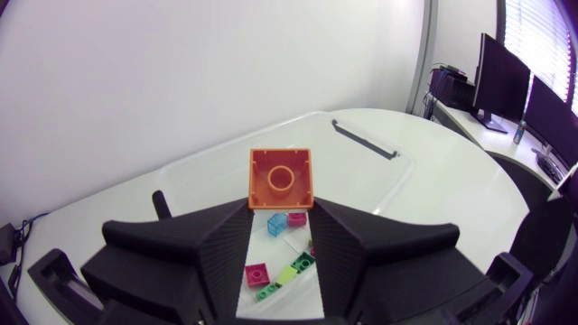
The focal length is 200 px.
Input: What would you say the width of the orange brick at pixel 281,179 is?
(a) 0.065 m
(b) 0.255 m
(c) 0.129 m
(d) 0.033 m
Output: d
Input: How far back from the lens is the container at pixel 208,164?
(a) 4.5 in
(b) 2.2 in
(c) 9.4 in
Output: c
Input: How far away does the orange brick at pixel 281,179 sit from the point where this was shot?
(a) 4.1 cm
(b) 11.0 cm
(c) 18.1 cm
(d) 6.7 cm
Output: b
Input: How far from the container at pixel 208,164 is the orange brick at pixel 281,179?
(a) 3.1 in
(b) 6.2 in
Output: b
